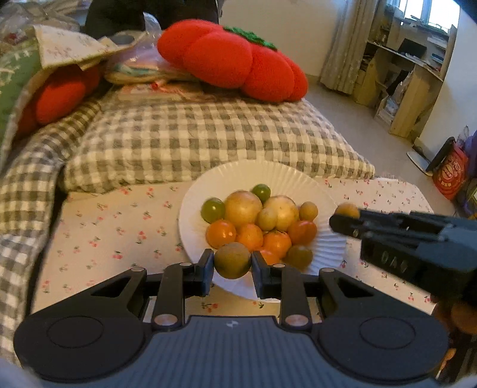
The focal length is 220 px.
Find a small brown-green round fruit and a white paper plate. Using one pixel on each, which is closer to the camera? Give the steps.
Small brown-green round fruit: at (232, 260), depth: about 14.4 cm
White paper plate: at (298, 179), depth: about 32.6 cm
Depths: 14.4 < 32.6
Closer: small brown-green round fruit
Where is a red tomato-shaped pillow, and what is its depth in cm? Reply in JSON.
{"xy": [232, 59], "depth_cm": 34.4}
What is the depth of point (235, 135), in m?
0.354
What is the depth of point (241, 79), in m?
0.369
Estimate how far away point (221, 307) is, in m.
0.234
